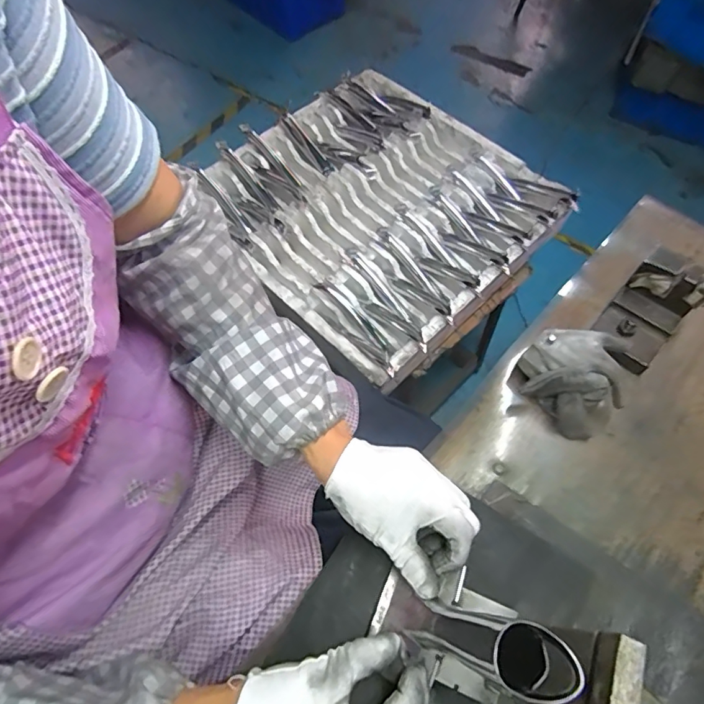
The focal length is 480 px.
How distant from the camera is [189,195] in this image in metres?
0.373

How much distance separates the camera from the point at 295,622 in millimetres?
373

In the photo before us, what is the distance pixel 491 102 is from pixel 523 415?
1.945 metres

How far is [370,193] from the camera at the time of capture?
93.1cm

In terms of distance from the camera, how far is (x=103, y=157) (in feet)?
0.990

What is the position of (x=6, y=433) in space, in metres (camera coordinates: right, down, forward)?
(-0.165, 0.039, 0.228)

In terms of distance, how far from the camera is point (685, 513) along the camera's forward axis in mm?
416

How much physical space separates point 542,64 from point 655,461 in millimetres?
2429

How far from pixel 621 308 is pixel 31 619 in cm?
57.7

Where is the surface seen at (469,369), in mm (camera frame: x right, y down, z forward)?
(339, 49, 1380)

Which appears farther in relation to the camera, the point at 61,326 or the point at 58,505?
the point at 58,505

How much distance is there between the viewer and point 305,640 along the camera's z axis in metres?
0.363

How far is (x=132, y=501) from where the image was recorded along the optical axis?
0.389 metres

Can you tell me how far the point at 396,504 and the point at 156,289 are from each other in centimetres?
25.3

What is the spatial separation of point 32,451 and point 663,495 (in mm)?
484

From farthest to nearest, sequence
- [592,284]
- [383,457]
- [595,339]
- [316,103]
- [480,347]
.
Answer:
[480,347], [316,103], [592,284], [595,339], [383,457]

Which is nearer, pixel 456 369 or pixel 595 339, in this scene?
pixel 595 339

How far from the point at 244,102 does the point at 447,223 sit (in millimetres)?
1496

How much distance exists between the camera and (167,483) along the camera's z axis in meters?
0.414

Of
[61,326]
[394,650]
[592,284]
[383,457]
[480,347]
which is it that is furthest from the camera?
[480,347]

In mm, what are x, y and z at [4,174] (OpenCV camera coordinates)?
(-164, -84, 225)

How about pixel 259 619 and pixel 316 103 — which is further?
pixel 316 103

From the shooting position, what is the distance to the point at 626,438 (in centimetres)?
44.7
